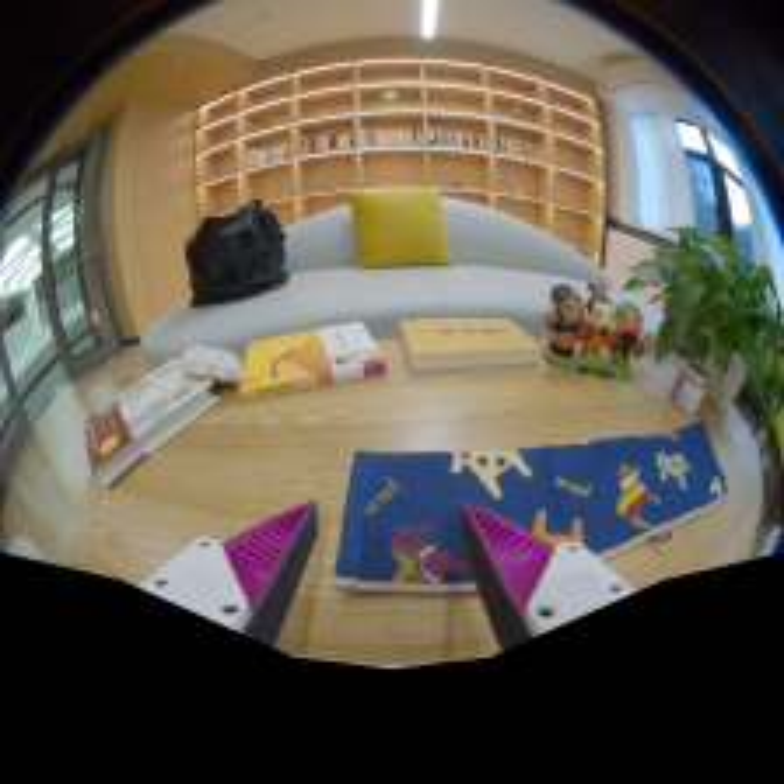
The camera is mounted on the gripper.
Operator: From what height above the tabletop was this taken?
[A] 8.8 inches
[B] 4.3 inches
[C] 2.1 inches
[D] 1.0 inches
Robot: A
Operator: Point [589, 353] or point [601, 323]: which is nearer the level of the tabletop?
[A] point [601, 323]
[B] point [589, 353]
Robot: B
